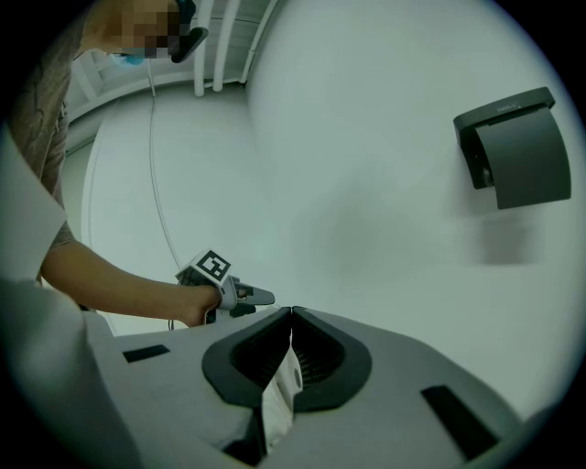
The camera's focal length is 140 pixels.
Pixel column 185, row 128 appears at a camera distance of eighty-two centimetres.
The camera is separated from pixel column 167, row 216 by seventy-four centimetres.
In terms of distance to the camera, between pixel column 181, row 148 and pixel column 355, row 181 the larger belongs to pixel column 181, row 148.
Looking at pixel column 331, row 137 and pixel column 362, row 142, what sits nearer the lens is pixel column 362, row 142.
